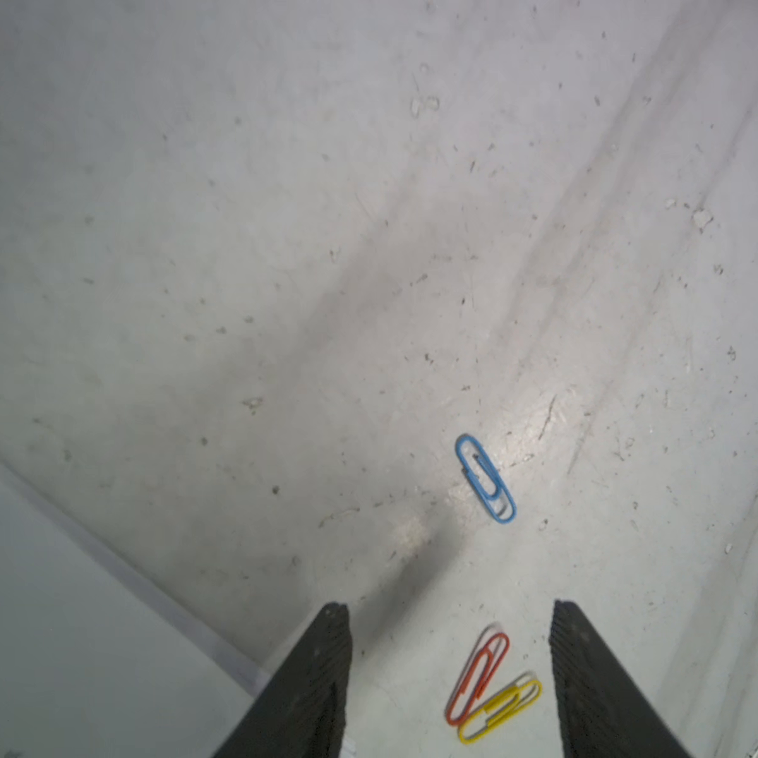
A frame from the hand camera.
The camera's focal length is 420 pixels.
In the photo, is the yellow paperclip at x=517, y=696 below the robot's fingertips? yes
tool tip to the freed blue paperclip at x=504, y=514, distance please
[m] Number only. 0.038
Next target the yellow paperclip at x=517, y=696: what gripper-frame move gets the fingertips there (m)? 0.023 to the right, then 0.051 down, then 0.013 forward
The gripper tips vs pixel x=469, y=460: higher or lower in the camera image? lower
